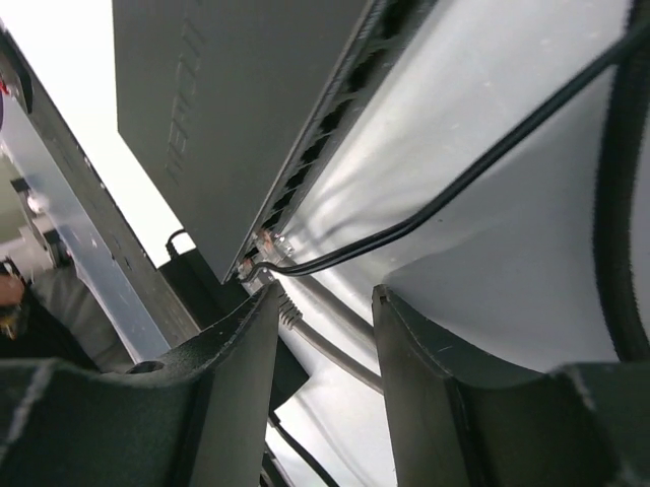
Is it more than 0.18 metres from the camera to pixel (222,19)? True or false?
false
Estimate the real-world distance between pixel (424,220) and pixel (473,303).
The distance is about 0.030 metres.
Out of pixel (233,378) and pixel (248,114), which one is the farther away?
My answer is pixel (248,114).
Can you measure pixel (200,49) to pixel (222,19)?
approx 0.017 metres
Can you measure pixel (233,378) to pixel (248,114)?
About 0.078 metres apart.
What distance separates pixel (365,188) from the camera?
Somewhere near 0.134 metres.
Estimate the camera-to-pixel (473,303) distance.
0.123 metres from the camera.
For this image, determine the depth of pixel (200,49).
Pixel (200,49) sits about 0.123 metres away.
